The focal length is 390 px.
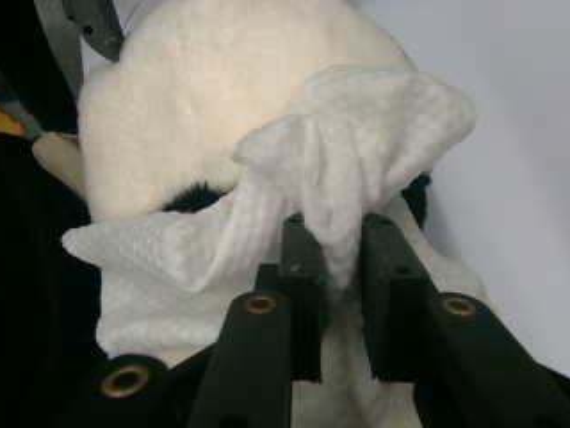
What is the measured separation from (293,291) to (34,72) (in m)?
0.521

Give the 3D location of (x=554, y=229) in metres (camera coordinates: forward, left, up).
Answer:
(0.226, -0.162, -0.009)

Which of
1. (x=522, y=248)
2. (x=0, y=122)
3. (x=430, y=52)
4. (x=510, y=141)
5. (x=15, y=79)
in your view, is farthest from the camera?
(x=0, y=122)

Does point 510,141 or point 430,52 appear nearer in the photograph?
point 510,141

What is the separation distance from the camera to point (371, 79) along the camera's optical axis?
0.356 ft

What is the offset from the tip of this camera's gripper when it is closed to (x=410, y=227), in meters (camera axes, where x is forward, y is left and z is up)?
(0.010, -0.027, 0.002)

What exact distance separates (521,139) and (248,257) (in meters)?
0.227

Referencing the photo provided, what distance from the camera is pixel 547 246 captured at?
0.222m

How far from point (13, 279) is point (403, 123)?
296 mm

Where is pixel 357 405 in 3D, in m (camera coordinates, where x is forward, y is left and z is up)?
(0.087, -0.016, -0.044)

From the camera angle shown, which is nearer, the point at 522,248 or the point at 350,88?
the point at 350,88

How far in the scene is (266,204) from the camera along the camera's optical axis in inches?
4.19

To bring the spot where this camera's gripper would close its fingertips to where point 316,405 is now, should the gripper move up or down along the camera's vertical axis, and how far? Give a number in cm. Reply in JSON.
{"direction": "down", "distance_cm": 3.7}

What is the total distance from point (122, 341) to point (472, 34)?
30.5 cm

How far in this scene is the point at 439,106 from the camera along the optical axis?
10.2 cm

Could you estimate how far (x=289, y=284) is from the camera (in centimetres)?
7.4

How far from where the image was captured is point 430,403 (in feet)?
0.218

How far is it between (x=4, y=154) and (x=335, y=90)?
34.8cm

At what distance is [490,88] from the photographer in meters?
0.266

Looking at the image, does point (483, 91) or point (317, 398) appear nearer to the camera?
point (317, 398)

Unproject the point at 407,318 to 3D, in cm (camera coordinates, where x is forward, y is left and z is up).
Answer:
(7.2, -2.3, -2.0)

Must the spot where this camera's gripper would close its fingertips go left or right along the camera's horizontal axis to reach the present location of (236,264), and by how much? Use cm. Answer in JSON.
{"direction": "left", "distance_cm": 2.6}

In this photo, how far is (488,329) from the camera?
0.061m

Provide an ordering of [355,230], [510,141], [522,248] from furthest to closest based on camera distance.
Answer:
1. [510,141]
2. [522,248]
3. [355,230]

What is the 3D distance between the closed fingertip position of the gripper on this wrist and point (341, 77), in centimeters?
4.7

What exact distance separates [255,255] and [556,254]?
0.662 feet

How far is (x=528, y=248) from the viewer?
223 mm
